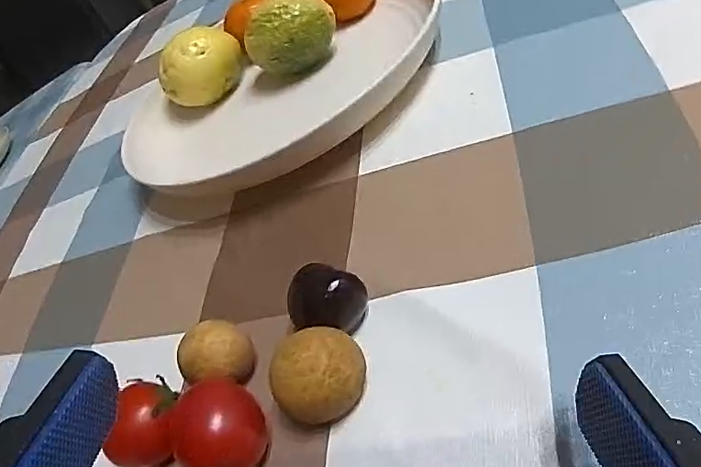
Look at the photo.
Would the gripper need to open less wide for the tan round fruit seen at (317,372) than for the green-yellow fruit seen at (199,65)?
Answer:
yes
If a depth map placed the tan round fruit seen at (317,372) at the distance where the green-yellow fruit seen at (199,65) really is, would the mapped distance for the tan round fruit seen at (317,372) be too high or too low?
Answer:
too high
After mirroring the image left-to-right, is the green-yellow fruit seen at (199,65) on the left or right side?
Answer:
right
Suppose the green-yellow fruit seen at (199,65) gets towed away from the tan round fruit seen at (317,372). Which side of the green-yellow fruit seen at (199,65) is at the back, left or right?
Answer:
right
